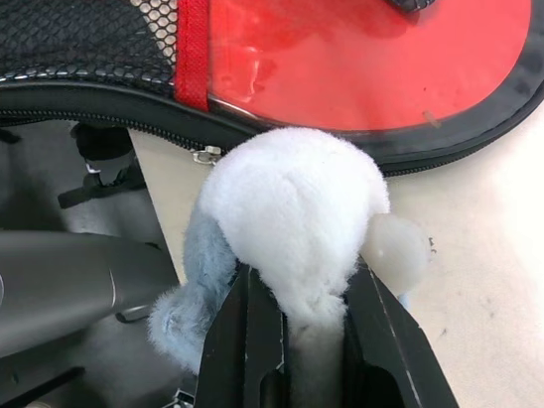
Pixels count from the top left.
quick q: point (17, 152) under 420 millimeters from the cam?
nope
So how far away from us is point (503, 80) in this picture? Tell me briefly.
Depth: 189 millimeters.
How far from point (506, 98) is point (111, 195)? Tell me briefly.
Roughly 816 millimeters in a straight line.
